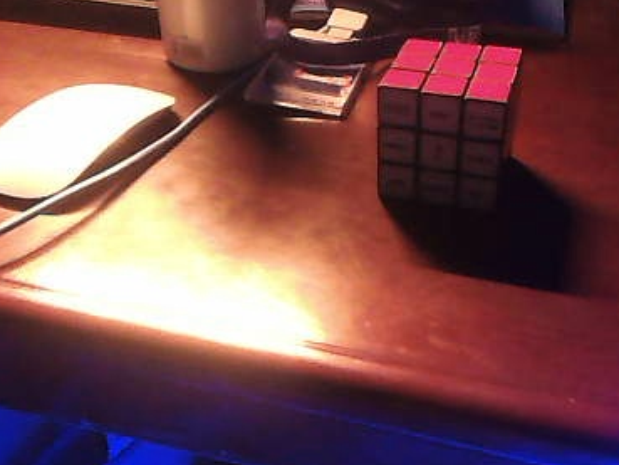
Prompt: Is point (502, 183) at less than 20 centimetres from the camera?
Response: no

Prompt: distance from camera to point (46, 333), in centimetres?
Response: around 29.6 centimetres

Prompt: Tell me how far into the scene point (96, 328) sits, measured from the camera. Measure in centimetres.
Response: around 29.0 centimetres

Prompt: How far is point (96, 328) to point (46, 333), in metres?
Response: around 0.021 metres

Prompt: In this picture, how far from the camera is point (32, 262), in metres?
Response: around 0.317 metres

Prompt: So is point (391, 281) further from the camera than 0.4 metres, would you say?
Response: no

